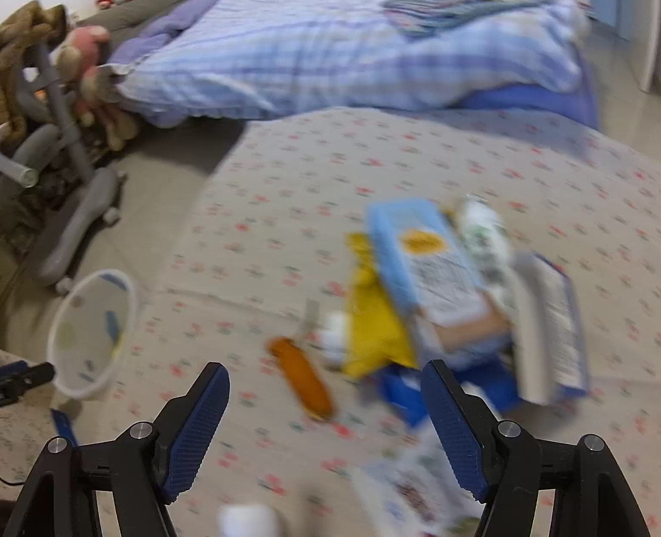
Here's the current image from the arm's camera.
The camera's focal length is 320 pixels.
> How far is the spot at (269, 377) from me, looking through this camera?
~225 mm
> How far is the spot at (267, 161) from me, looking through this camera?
~391 mm
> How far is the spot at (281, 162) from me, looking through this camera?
~372 mm
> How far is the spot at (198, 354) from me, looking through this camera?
~249 mm
